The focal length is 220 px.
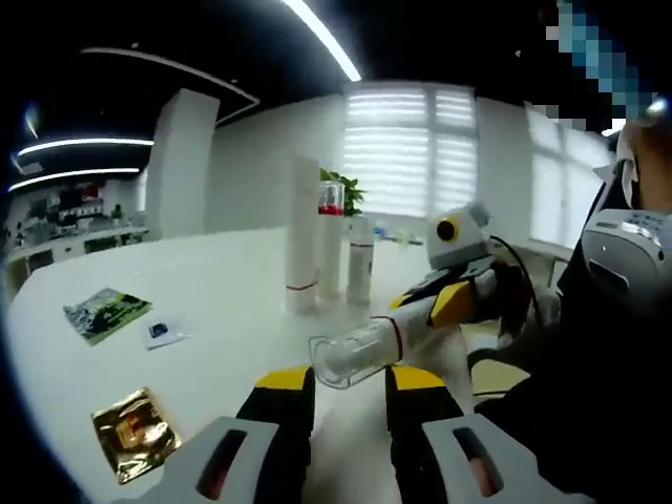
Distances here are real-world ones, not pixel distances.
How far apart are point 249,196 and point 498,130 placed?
3503mm

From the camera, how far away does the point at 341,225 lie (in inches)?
12.67

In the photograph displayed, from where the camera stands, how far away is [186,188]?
2.121m

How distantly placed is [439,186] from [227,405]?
101.21 inches

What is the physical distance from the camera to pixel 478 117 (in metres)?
1.839

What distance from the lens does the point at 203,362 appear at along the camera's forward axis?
0.150 metres

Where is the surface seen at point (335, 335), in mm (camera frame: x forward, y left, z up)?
(231, 12, -75)

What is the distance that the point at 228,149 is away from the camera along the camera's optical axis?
10.018 feet

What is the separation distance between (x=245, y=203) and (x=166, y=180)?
4.459 ft

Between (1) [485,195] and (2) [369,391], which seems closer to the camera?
(2) [369,391]

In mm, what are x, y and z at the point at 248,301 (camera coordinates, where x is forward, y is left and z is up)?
(286, 137, -50)

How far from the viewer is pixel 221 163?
10.320 ft

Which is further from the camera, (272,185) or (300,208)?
(272,185)

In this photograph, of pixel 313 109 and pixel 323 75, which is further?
pixel 313 109

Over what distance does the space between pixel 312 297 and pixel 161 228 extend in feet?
8.884

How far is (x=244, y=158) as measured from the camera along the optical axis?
2.957 meters

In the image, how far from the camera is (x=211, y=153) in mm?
3205
